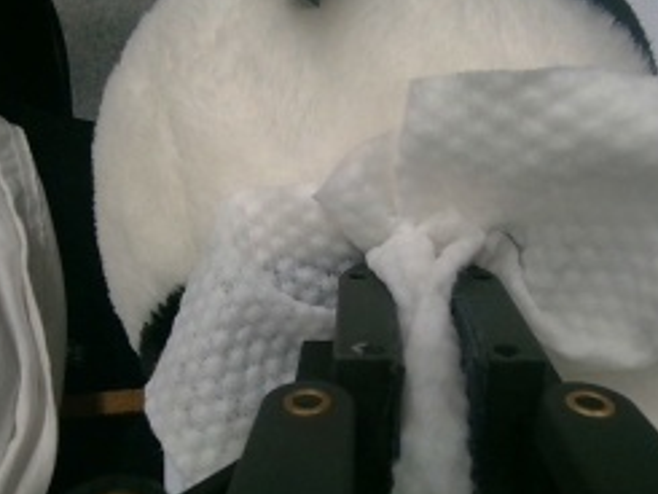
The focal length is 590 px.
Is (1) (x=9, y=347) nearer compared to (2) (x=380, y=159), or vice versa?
(2) (x=380, y=159)

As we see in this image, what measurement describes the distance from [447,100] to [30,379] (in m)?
0.244

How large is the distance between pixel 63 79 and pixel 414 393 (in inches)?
19.82

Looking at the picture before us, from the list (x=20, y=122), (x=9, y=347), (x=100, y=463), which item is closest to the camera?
(x=9, y=347)

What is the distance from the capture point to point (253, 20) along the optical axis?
13.1 centimetres

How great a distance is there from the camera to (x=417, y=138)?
92 mm

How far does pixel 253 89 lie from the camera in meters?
0.123

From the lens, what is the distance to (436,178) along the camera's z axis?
94mm

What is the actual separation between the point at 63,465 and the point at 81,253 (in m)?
0.113

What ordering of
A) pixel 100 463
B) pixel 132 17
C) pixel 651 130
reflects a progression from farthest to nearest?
1. pixel 132 17
2. pixel 100 463
3. pixel 651 130

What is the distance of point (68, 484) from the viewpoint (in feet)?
0.928

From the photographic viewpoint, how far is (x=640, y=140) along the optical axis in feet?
0.256

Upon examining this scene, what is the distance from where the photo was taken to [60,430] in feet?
0.965

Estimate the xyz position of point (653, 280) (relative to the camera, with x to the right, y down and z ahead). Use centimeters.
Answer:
(4.8, 0.5, 8.4)

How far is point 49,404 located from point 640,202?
263 millimetres

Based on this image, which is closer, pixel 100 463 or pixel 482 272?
pixel 482 272

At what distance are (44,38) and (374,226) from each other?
45.1 cm

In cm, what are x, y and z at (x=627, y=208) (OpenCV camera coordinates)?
(4.4, -0.6, 8.4)

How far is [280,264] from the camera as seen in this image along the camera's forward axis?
10.2 cm

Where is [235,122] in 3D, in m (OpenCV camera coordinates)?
(-0.019, -0.026, 0.122)

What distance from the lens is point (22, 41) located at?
1.483ft

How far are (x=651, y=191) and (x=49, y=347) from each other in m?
0.275

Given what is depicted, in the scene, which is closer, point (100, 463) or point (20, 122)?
point (100, 463)
